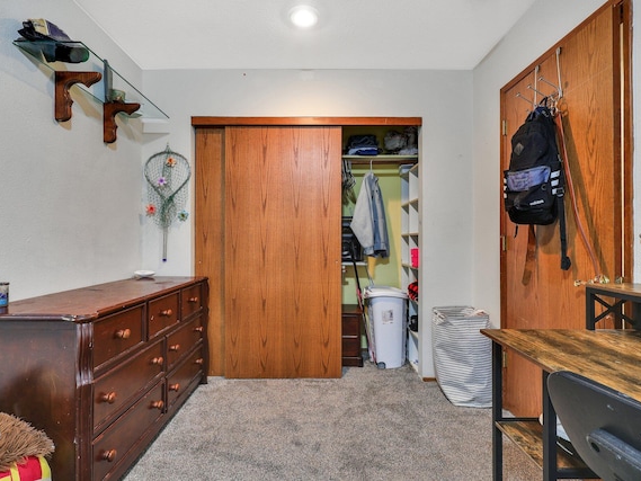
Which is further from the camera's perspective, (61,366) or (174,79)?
(174,79)

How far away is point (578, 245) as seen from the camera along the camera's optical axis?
5.22 feet

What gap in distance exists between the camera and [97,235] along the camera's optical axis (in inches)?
83.1

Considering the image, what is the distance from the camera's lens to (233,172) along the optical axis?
105 inches

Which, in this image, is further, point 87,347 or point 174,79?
point 174,79

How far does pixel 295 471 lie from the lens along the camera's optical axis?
5.33 ft

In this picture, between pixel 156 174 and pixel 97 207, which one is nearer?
pixel 97 207

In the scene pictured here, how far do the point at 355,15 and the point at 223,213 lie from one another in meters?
1.71

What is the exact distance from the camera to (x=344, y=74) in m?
2.68

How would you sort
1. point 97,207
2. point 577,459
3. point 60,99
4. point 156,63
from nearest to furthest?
point 577,459 < point 60,99 < point 97,207 < point 156,63

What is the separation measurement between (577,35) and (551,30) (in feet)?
0.79

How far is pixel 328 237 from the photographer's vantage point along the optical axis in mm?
2656

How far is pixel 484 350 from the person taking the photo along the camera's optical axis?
7.36ft

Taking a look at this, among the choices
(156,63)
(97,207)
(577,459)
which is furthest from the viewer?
(156,63)

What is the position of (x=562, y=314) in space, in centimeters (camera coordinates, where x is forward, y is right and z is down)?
(170, 123, 38)

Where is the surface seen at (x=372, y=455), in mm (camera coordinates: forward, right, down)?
(1743, 272, 1128)

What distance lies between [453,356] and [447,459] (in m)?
0.72

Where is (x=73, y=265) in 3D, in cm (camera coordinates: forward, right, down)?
(190, -141, 14)

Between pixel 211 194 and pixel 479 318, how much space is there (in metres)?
2.26

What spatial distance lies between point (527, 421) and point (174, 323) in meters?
1.90

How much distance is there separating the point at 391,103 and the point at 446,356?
1.98 m

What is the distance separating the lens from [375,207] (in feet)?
9.93

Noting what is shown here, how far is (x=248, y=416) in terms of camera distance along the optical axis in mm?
2121
